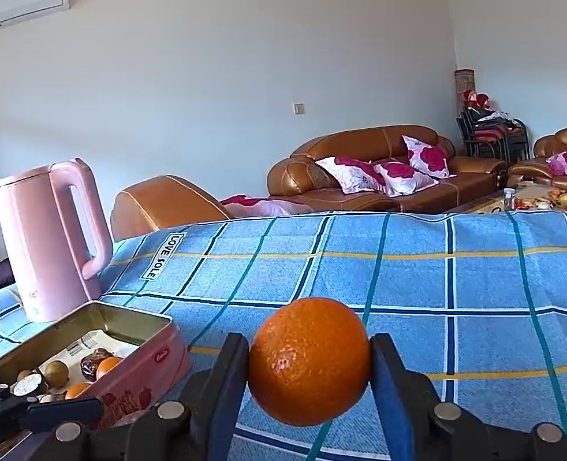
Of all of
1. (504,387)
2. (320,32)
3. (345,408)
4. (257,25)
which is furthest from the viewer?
(320,32)

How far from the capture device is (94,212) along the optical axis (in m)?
0.429

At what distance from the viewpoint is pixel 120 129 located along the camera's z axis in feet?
7.029

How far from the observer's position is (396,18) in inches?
125.96

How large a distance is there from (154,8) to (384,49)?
2.238 metres

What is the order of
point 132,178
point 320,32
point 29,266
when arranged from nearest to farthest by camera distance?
1. point 29,266
2. point 132,178
3. point 320,32

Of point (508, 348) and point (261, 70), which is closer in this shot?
point (508, 348)

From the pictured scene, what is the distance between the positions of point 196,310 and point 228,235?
0.449 feet

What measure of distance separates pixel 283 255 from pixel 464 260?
20.8 centimetres

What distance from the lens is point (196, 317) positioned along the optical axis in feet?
1.205

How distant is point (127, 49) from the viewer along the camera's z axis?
2054 mm

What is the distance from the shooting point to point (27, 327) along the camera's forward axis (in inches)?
15.83

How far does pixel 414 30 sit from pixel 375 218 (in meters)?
3.926

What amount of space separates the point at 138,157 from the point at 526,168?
10.488ft

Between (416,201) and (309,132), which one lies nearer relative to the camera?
(416,201)

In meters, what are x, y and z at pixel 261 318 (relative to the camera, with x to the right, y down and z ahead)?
(-0.022, 0.086, 0.343)

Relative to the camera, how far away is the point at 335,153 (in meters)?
2.691

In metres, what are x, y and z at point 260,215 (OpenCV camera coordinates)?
(-0.097, -0.065, 1.512)

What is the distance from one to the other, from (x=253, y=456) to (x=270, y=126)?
8.837ft

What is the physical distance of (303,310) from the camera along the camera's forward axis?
4.42 inches

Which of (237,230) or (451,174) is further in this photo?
(451,174)

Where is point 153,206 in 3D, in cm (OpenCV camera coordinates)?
(-48.8, -9.3, 127.1)

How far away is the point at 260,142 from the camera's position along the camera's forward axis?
267.7 cm
